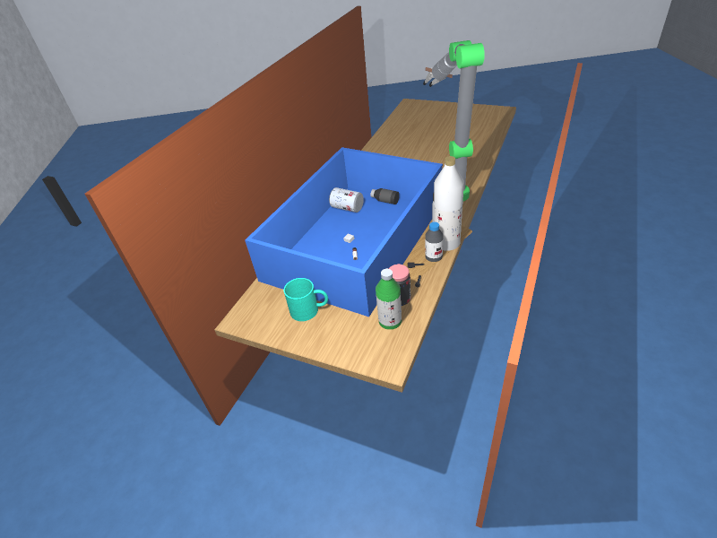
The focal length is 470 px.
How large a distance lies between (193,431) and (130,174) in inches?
43.15

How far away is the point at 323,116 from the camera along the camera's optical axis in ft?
7.028

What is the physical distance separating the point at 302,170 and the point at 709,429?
1.855 metres

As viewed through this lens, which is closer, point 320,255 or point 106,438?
point 320,255

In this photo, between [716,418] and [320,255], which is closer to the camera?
[320,255]

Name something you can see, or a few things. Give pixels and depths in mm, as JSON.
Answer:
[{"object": "bottle", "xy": [385, 195], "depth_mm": 1730}, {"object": "mug", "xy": [305, 304], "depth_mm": 1318}]

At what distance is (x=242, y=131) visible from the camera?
1.632m

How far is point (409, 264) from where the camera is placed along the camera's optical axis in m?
1.495

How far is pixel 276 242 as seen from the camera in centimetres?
152.0

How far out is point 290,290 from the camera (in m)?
1.369

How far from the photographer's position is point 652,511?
1.498 metres

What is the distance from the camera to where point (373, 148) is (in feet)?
6.889

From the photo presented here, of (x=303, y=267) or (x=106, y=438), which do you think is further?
(x=106, y=438)

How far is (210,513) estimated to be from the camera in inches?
63.89

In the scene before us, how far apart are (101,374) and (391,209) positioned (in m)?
1.517

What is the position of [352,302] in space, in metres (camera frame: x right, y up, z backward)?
(-0.017, -0.096, -1.341)

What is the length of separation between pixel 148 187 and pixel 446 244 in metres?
0.909

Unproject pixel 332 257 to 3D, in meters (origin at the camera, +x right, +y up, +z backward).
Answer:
(-0.085, 0.037, -1.555)
